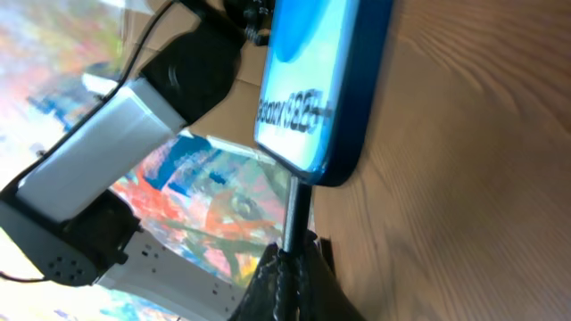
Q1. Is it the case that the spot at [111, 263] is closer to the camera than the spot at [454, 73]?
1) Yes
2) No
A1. 1) Yes

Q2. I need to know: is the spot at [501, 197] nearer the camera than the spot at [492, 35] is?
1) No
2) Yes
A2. 2) Yes

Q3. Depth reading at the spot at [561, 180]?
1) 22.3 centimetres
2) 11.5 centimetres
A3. 1) 22.3 centimetres

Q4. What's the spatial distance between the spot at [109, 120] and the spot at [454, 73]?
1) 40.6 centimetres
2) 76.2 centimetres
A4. 1) 40.6 centimetres

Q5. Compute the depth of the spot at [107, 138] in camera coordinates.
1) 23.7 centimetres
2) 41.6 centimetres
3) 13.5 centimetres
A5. 1) 23.7 centimetres

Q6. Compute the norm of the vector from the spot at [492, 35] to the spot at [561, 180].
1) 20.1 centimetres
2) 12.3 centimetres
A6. 1) 20.1 centimetres

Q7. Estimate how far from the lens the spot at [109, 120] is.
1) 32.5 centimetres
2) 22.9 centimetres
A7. 2) 22.9 centimetres

